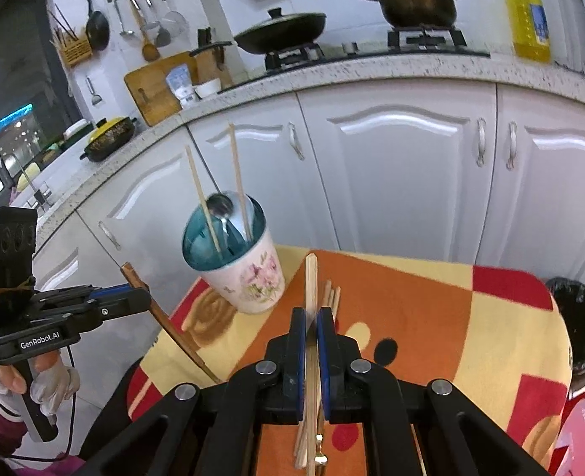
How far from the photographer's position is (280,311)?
36.2 cm

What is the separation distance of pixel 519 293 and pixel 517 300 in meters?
0.014

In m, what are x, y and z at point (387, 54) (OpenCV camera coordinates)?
(0.197, -0.401, 0.430)

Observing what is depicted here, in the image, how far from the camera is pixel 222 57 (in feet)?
3.037

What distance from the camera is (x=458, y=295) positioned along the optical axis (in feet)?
0.921

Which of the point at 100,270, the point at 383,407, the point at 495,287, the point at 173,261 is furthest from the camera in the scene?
the point at 173,261

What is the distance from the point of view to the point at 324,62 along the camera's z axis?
51.0 cm

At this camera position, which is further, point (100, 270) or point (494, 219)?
point (100, 270)

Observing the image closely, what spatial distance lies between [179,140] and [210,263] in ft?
2.058

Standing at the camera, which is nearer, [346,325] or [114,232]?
[346,325]

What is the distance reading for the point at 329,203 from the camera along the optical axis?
2.479ft

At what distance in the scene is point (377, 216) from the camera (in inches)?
27.47

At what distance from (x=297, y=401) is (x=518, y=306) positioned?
333mm

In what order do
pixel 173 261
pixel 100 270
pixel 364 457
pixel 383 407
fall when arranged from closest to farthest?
pixel 383 407
pixel 364 457
pixel 100 270
pixel 173 261

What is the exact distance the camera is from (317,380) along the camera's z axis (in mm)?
116

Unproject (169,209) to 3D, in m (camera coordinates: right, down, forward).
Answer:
(-0.416, -0.099, 0.804)

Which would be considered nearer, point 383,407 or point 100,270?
point 383,407

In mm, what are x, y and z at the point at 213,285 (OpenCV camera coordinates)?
(-104, 61, 325)

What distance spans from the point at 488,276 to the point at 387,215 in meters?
0.411

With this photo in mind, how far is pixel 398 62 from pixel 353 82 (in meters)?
0.115

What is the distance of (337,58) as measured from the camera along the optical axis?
19.47 inches

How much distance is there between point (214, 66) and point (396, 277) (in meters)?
1.122

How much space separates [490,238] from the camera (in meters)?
0.534
